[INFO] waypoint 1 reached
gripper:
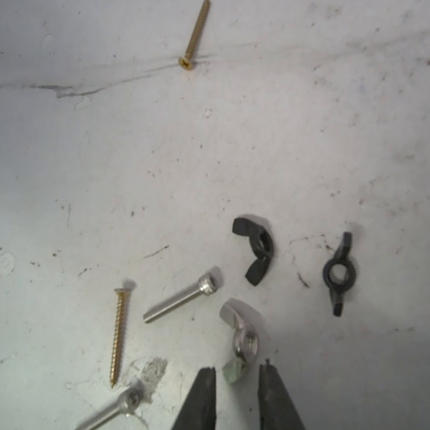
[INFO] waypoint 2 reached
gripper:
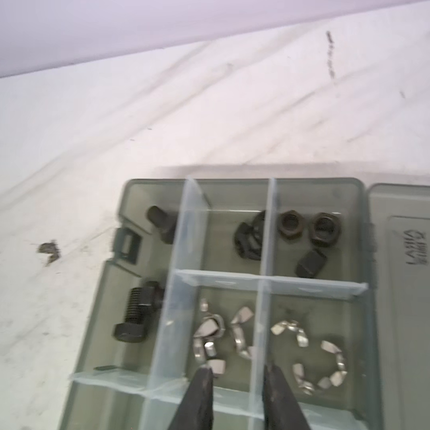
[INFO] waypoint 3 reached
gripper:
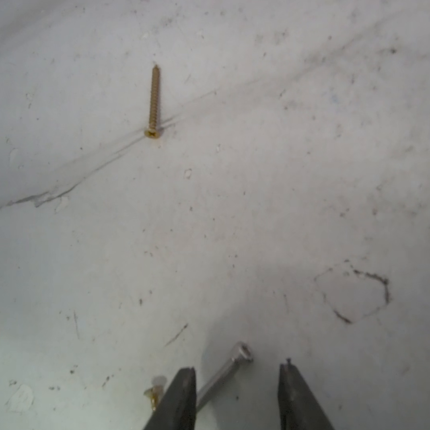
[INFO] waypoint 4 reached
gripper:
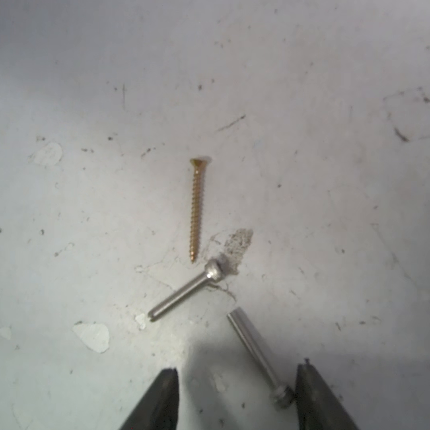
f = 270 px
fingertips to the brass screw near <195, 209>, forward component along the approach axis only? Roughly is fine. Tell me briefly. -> 4 centimetres forward.
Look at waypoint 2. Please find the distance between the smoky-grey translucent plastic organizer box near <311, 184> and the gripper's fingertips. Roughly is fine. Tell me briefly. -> Something like 15 centimetres.
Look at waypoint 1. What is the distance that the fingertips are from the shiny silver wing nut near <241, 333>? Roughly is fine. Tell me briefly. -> Something like 2 centimetres.
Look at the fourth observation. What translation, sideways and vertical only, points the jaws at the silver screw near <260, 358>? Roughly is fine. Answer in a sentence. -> The offset is 1 centimetre to the right and 0 centimetres up.
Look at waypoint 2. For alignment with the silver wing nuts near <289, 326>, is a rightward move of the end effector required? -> Yes.
